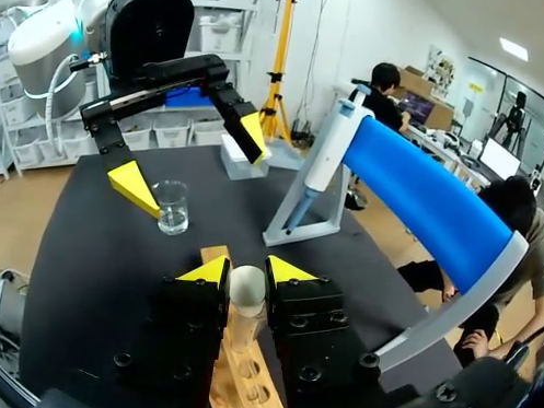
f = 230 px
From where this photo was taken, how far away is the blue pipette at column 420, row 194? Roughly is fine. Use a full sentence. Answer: The distance from the camera to the blue pipette at column 420, row 194 is 19 centimetres.
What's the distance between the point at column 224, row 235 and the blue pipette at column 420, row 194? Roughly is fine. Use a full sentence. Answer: The estimated distance from the blue pipette at column 420, row 194 to the point at column 224, row 235 is 34 centimetres.
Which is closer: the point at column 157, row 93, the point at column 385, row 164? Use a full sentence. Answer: Of the point at column 385, row 164 and the point at column 157, row 93, the one nearer the lens is the point at column 157, row 93.
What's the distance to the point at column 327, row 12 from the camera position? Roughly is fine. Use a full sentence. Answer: From the viewpoint of this photo, the point at column 327, row 12 is 184 centimetres away.
